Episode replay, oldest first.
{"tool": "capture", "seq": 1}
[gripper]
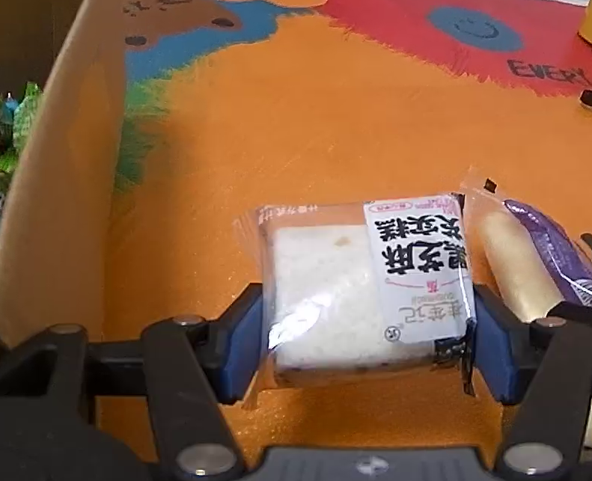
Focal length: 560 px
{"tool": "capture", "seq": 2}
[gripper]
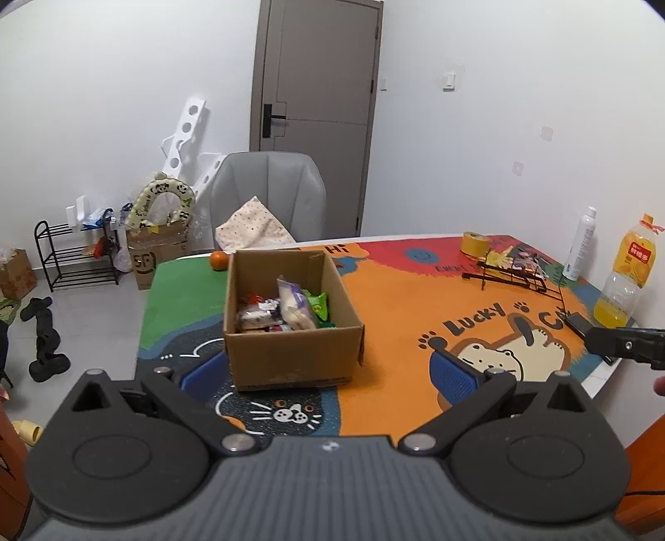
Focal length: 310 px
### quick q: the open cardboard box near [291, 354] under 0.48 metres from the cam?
yes

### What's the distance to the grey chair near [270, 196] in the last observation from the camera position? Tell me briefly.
Roughly 1.268 metres from the viewpoint.

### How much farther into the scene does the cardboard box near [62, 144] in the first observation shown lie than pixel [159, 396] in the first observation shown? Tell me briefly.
Just about 0.069 metres.

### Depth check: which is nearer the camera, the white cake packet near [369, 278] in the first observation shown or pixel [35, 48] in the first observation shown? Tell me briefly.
It's the white cake packet near [369, 278] in the first observation shown.

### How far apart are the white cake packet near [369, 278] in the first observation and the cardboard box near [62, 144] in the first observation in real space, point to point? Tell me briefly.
0.094 metres

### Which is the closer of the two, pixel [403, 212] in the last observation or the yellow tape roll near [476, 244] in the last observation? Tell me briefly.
The yellow tape roll near [476, 244] in the last observation is in front.

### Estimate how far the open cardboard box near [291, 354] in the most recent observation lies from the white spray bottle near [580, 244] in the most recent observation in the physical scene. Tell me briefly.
The distance is about 0.902 metres.

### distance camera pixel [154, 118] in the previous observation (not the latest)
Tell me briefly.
I'd estimate 0.305 metres.

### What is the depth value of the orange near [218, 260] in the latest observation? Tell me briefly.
Roughly 0.630 metres from the viewpoint.

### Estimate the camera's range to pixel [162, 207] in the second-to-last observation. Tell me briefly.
0.259 metres from the camera.

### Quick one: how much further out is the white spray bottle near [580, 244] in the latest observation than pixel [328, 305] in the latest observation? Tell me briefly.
Roughly 0.219 metres farther from the camera.

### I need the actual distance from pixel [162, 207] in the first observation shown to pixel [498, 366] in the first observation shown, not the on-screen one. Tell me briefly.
Estimated: 0.187 metres.

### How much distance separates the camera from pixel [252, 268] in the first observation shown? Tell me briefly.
It's about 0.243 metres away.

